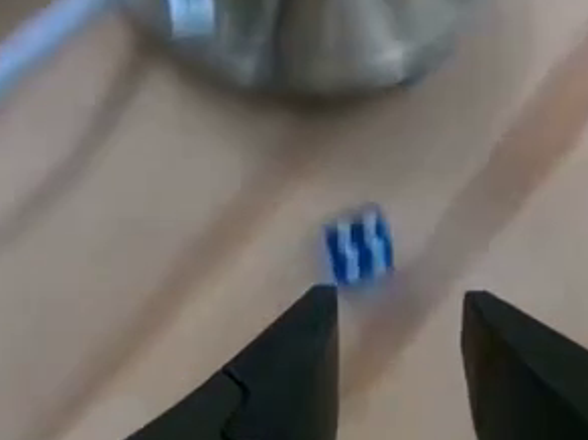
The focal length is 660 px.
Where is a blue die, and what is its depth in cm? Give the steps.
Pixel: (358, 233)
Opposite edges: (350, 213), (367, 281)
Span in the image = sqrt((367 - 350)^2 + (281 - 213)^2) = 70 px
Physical span: about 1.6 cm
Distance from the camera = focal length * physical span / span in the image = 660 * 1.6 / 70 = 15.1 cm
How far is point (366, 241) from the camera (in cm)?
15.0
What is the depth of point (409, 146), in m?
0.161
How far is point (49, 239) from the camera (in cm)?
14.6
